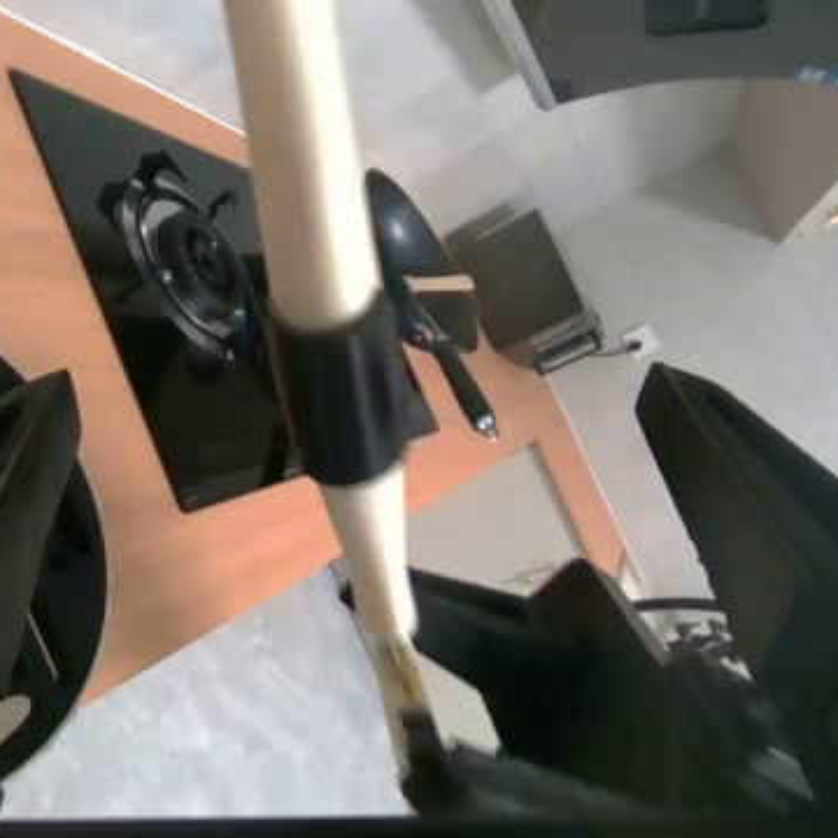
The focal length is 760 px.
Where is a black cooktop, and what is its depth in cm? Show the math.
Position in the image: (182, 317)
Opposite edges: (125, 116), (269, 483)
Apparent span = sqrt((269 - 125)^2 + (483 - 116)^2) = 394 px
Physical span: about 41.0 cm
Depth = focal length * physical span / apparent span = 760 * 41.0 / 394 = 79.1 cm
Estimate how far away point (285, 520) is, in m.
0.744
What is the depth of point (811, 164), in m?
1.539
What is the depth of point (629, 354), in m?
2.300
